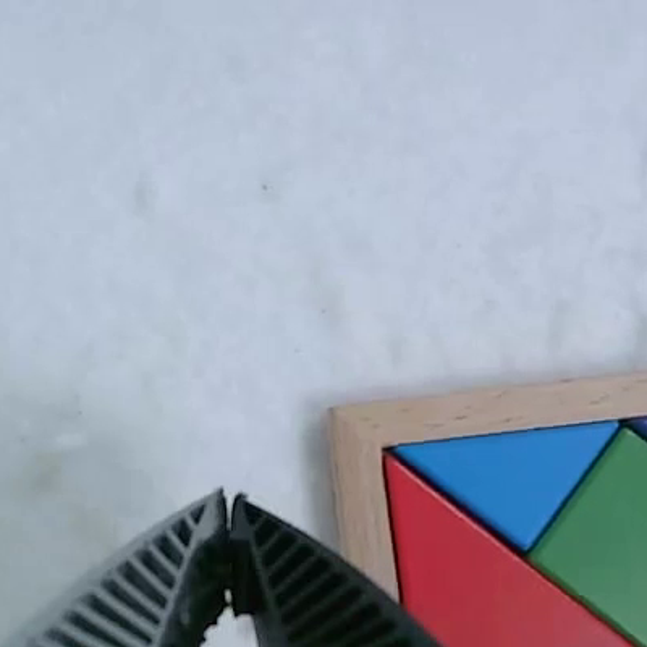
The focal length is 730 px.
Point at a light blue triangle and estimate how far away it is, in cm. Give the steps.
Location: (511, 477)
Opposite edges: (505, 432), (518, 546)
Size in the image = √((518 - 505)² + (546 - 432)²) = 115 px
True size ≈ 2.3 cm
Depth = focal length × true size / size in the image = 730 × 2.3 / 115 = 14.6 cm
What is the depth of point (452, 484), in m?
0.147
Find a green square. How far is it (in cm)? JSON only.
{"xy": [644, 542], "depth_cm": 14.5}
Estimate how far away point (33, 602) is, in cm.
15.4
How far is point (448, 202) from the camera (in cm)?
16.6
